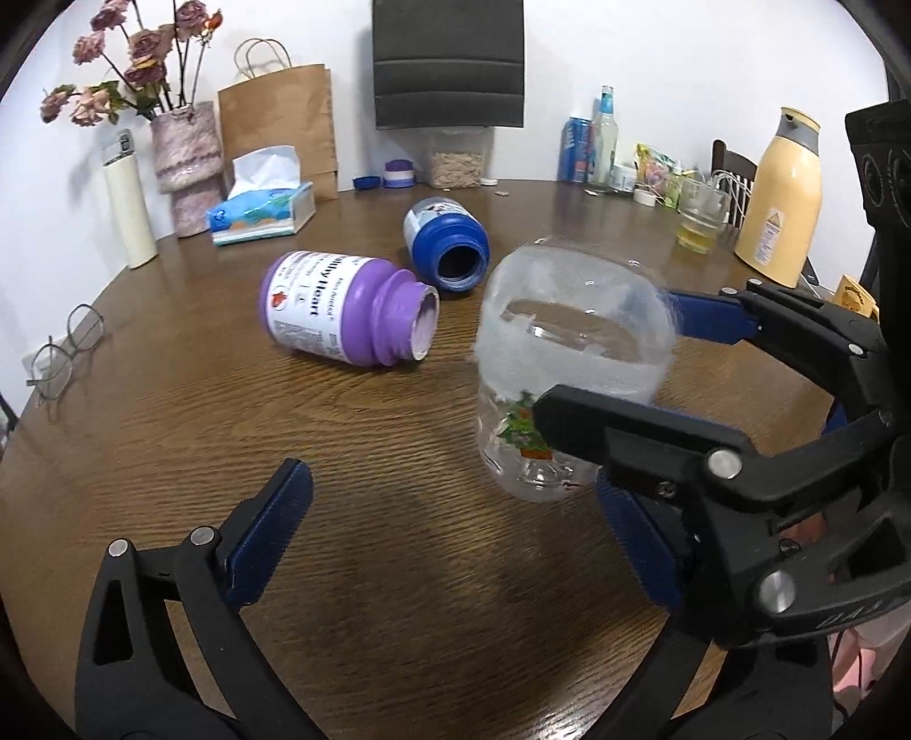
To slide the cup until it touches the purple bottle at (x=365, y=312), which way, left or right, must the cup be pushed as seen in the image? left
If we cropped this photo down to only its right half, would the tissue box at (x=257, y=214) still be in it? no
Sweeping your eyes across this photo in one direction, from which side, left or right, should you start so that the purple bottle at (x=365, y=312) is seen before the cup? left
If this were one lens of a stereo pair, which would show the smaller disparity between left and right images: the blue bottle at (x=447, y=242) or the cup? the cup
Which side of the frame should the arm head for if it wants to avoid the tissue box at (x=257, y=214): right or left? right
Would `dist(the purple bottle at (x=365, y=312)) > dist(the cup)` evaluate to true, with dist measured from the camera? no
